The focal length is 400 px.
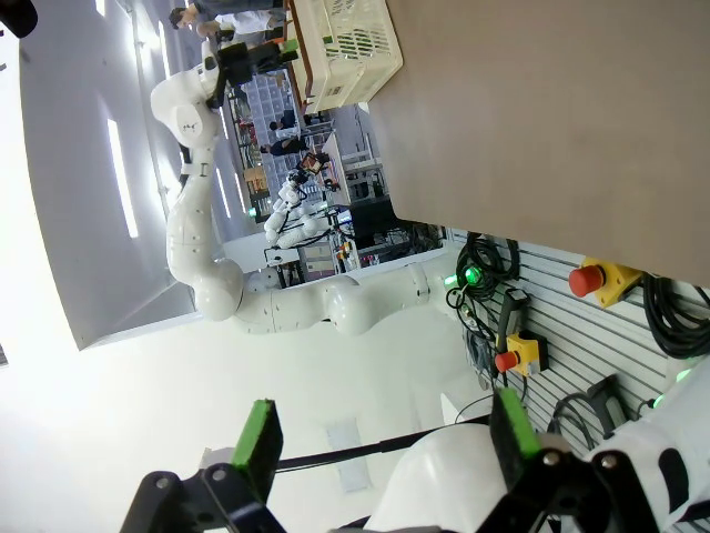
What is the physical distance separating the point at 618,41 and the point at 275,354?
1994mm

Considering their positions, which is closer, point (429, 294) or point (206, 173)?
point (206, 173)

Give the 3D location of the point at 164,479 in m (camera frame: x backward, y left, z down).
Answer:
(-0.085, 0.045, 0.050)

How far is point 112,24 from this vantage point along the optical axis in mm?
2974

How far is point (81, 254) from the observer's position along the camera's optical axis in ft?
7.279

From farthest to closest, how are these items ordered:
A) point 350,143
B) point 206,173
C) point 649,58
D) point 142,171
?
1. point 350,143
2. point 142,171
3. point 206,173
4. point 649,58

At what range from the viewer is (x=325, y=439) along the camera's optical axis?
7.118 feet

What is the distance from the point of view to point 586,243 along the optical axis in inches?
15.12

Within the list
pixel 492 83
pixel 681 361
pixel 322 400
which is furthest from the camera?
pixel 322 400

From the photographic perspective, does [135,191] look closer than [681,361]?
No

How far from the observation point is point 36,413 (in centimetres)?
198.8

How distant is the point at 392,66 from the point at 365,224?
116.13 inches

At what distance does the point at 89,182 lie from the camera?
242.8cm

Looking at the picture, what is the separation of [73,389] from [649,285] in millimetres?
2650

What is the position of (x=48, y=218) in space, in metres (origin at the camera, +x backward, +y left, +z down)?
(-1.922, 1.756, -0.358)

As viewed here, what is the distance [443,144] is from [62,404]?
2.553 metres

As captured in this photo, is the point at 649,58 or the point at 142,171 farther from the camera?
the point at 142,171

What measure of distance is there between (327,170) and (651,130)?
357.9 cm

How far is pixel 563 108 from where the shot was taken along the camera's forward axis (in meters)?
0.354

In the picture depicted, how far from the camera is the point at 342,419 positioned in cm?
215.8

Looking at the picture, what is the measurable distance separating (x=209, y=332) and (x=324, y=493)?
46.75 inches

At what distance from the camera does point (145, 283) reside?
118.19 inches

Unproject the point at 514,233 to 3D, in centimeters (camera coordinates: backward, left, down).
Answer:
(-55.1, -24.8, -6.5)
